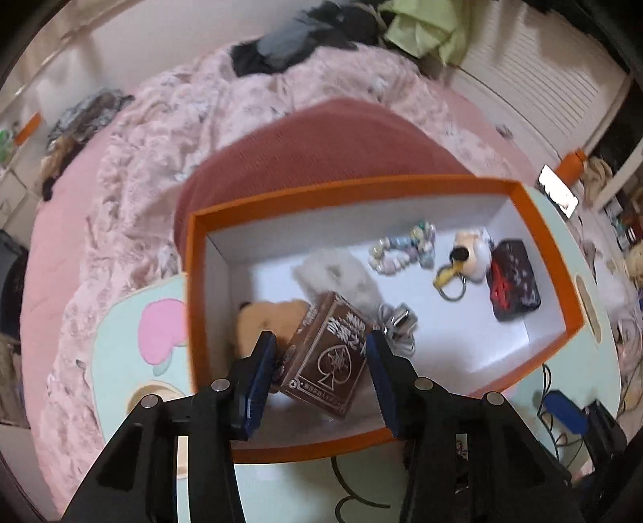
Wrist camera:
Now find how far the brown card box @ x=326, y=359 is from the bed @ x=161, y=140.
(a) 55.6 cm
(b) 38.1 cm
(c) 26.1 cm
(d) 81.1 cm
(a) 55.6 cm
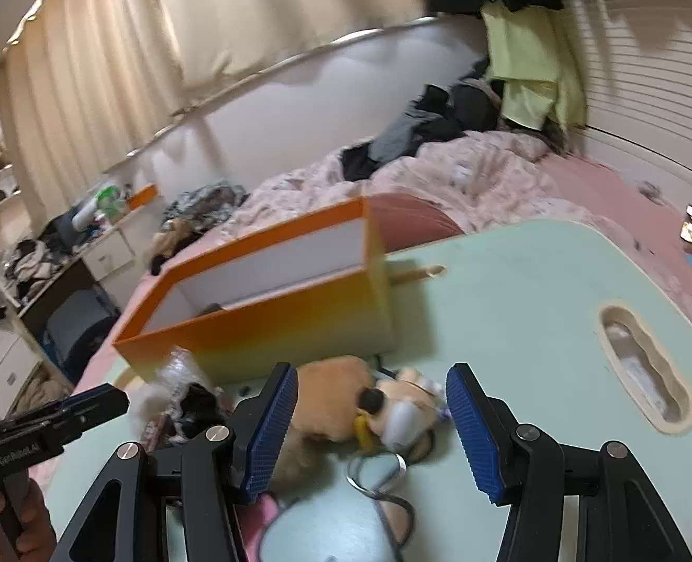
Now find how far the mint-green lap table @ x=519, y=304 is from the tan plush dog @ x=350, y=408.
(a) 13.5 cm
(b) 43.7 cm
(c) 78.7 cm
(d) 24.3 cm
(a) 13.5 cm
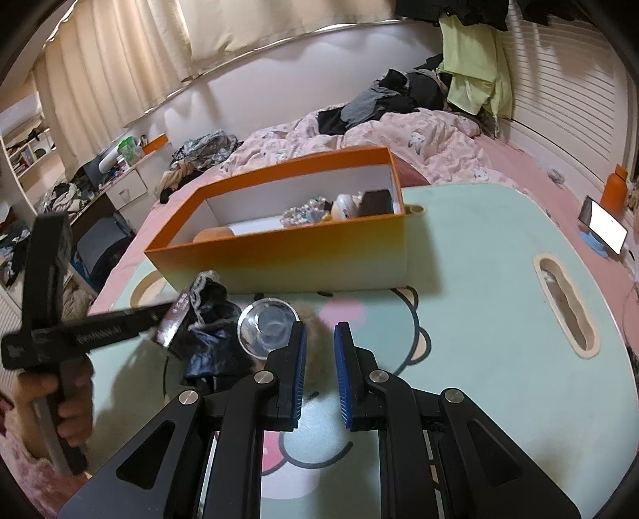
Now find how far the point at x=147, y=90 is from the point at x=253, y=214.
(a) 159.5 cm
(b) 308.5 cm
(a) 159.5 cm
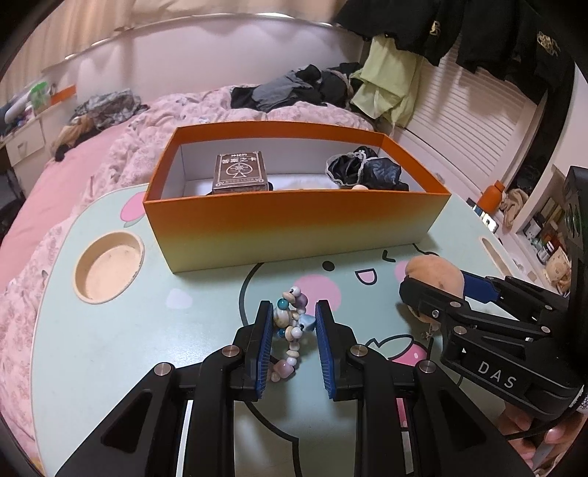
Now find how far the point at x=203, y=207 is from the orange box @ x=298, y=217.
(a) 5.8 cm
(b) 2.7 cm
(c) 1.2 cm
(a) 5.8 cm
